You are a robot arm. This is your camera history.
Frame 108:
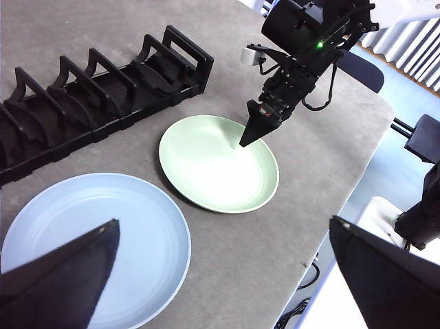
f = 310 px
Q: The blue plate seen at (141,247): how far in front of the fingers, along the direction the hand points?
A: 0.214 m.
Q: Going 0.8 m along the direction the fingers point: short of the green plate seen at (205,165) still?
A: No.
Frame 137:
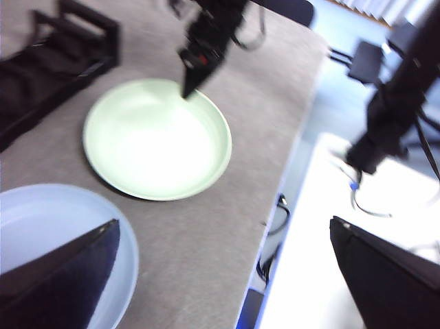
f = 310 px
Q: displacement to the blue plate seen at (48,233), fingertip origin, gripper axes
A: Left by 0.198 m, down by 0.124 m, forward by 0.188 m.
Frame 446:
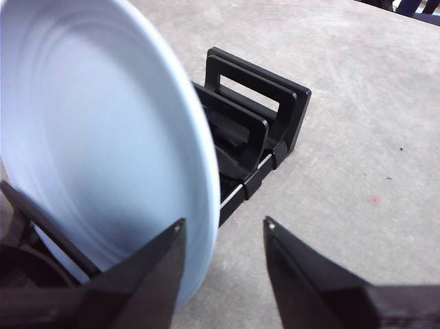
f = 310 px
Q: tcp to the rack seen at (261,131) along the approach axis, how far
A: 0.141 m.
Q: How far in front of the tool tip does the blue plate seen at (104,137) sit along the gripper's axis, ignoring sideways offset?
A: 0.055 m.
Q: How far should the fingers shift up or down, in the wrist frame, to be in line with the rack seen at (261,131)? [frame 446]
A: Up by 0.006 m.
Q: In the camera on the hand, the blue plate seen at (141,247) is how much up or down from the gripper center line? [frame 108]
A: Down by 0.160 m.
